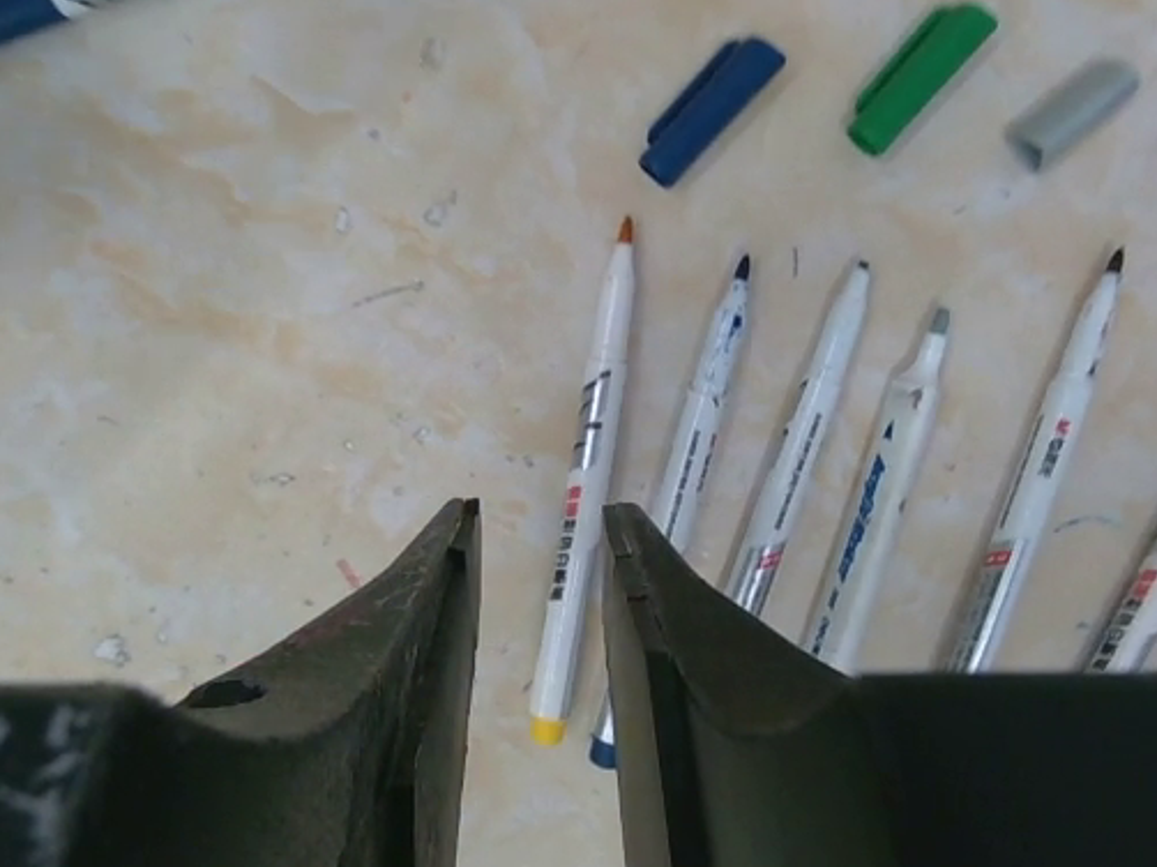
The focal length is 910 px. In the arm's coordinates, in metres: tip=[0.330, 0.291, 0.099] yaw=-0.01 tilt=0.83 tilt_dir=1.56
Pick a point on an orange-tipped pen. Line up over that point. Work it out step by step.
Orange-tipped pen: at (591, 455)
Spot straight below the gripper: (545, 457)
Error right in the image ≈ 0.011 m
Error up in the image ≈ 0.002 m
Image right, in the arm's axes = (cos(yaw), sin(yaw)) = (cos(-0.01), sin(-0.01)) = (1.000, -0.010)
Image up, in the arm's axes = (-sin(yaw), cos(yaw)) = (0.010, 1.000)
Move = error right × image right + error up × image up = 0.011 × (1.000, -0.010) + 0.002 × (0.010, 1.000) = (0.011, 0.002) m
New position = tip + move = (0.330, 0.291) + (0.011, 0.002) = (0.341, 0.293) m
Distance to move = √(0.011² + 0.002²) = 0.011 m
Lined up already (within 0.02 m)? 0.011 < 0.02, so yes
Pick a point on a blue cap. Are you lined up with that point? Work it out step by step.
Blue cap: at (713, 111)
Spot straight below the gripper: (545, 457)
Error right in the image ≈ 0.039 m
Error up in the image ≈ 0.085 m
Image right, in the arm's axes = (cos(yaw), sin(yaw)) = (cos(-0.01), sin(-0.01)) = (1.000, -0.010)
Image up, in the arm's axes = (-sin(yaw), cos(yaw)) = (0.010, 1.000)
Move = error right × image right + error up × image up = 0.039 × (1.000, -0.010) + 0.085 × (0.010, 1.000) = (0.040, 0.085) m
New position = tip + move = (0.330, 0.291) + (0.040, 0.085) = (0.370, 0.376) m
Distance to move = √(0.040² + 0.085²) = 0.094 m
Lined up (within 0.02 m)? 0.094 ≥ 0.02, so no
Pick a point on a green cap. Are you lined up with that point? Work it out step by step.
Green cap: at (923, 77)
Spot straight below the gripper: (545, 457)
Error right in the image ≈ 0.090 m
Error up in the image ≈ 0.095 m
Image right, in the arm's axes = (cos(yaw), sin(yaw)) = (cos(-0.01), sin(-0.01)) = (1.000, -0.010)
Image up, in the arm's axes = (-sin(yaw), cos(yaw)) = (0.010, 1.000)
Move = error right × image right + error up × image up = 0.090 × (1.000, -0.010) + 0.095 × (0.010, 1.000) = (0.091, 0.094) m
New position = tip + move = (0.330, 0.291) + (0.091, 0.094) = (0.421, 0.385) m
Distance to move = √(0.091² + 0.094²) = 0.131 m
Lined up (within 0.02 m)? 0.131 ≥ 0.02, so no
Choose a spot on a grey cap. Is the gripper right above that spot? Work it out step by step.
Grey cap: at (1072, 111)
Spot straight below the gripper: (545, 457)
Error right in the image ≈ 0.127 m
Error up in the image ≈ 0.087 m
Image right, in the arm's axes = (cos(yaw), sin(yaw)) = (cos(-0.01), sin(-0.01)) = (1.000, -0.010)
Image up, in the arm's axes = (-sin(yaw), cos(yaw)) = (0.010, 1.000)
Move = error right × image right + error up × image up = 0.127 × (1.000, -0.010) + 0.087 × (0.010, 1.000) = (0.128, 0.086) m
New position = tip + move = (0.330, 0.291) + (0.128, 0.086) = (0.458, 0.377) m
Distance to move = √(0.128² + 0.086²) = 0.154 m
Lined up (within 0.02 m)? 0.154 ≥ 0.02, so no
